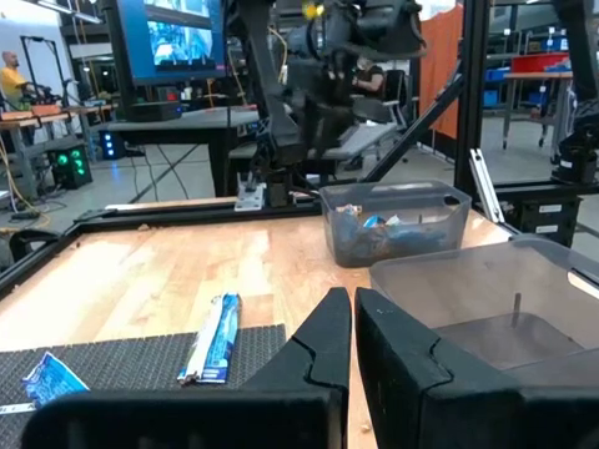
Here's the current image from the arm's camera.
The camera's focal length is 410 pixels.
- What's the distance from my viewpoint to the surface at 80,387?
a. 31 cm b. 16 cm
- a
- What's the distance from my viewpoint to the surface at 481,338?
a. 25 cm b. 38 cm
- b
- What's the distance from my viewpoint to the surface at 366,412?
a. 22 cm b. 31 cm
- b
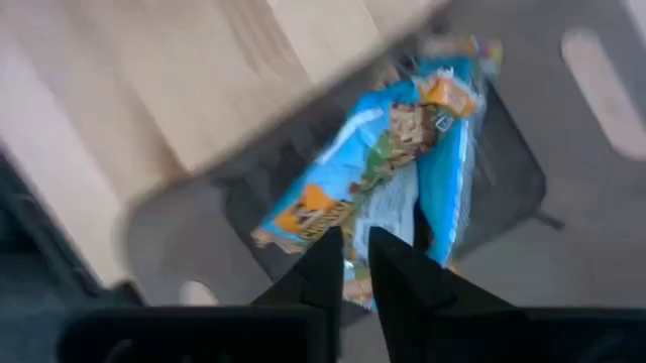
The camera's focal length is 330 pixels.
- What's the distance from my viewpoint to the surface at 468,197?
a. 20 cm b. 85 cm c. 41 cm
- a
- What's the distance from my viewpoint to the surface at 360,247?
a. 17 cm b. 35 cm
- a
- What's the distance from my viewpoint to the surface at 494,112?
a. 11 cm b. 19 cm
- b
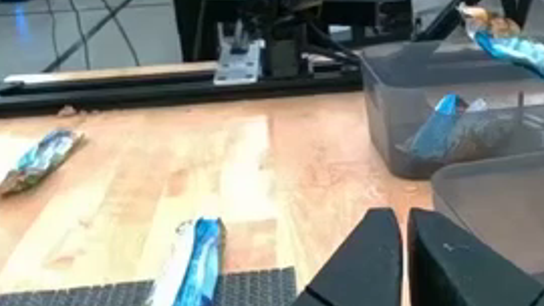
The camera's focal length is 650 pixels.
- What's the distance from my viewpoint to the surface at 522,141?
a. 53 cm b. 84 cm c. 131 cm
- a
- What's the distance from my viewpoint to the surface at 293,1?
a. 296 cm b. 144 cm c. 610 cm d. 70 cm
- d
- What's the distance from my viewpoint to the surface at 444,119?
a. 52 cm b. 85 cm
- a
